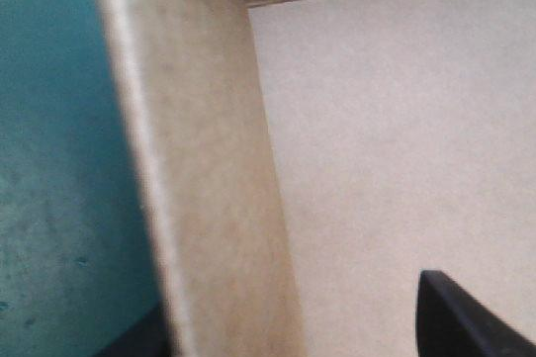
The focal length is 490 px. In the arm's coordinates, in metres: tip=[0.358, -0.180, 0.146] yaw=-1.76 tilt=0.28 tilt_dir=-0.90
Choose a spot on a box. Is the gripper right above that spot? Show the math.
Box: at (447, 130)
Going straight down, the gripper lands at: (285, 241)
Gap right in the picture: about 0.063 m
Gap up in the picture: about 0.039 m
Picture right, in the arm's axes = (cos(yaw), sin(yaw)) = (cos(-1.76), sin(-1.76)) = (-0.188, -0.982)
Picture up, in the arm's axes = (-sin(yaw), cos(yaw)) = (0.982, -0.188)
Move = gap right * picture right + gap up * picture up = 0.063 * (-0.188, -0.982) + 0.039 * (0.982, -0.188) = (0.026, -0.069) m
Goal = tip + move = (0.358, -0.180) + (0.026, -0.069) = (0.384, -0.249) m
Distance to move = sqrt(0.026^2 + (-0.069)^2) = 0.074 m
Lined up (within 0.02 m)? 0.074 >= 0.02, so no
